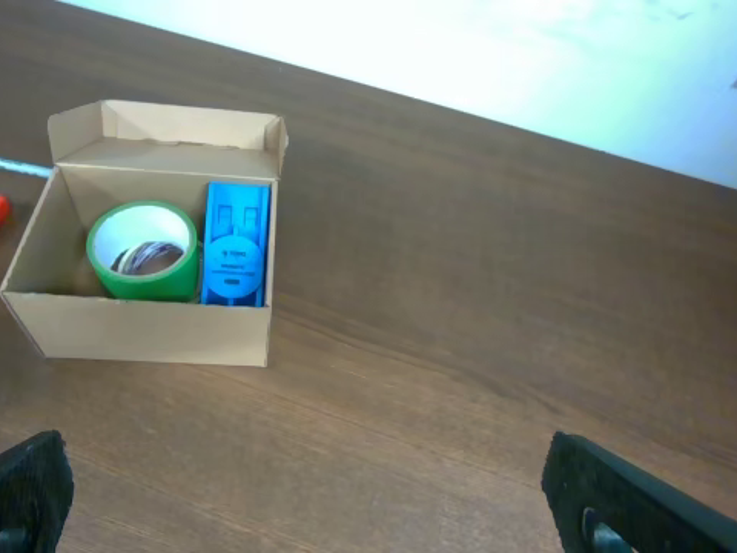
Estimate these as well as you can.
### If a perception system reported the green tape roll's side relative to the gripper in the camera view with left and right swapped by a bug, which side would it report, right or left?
Right

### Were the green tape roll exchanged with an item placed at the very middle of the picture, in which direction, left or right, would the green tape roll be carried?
Right

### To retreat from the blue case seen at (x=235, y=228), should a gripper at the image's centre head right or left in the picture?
Right

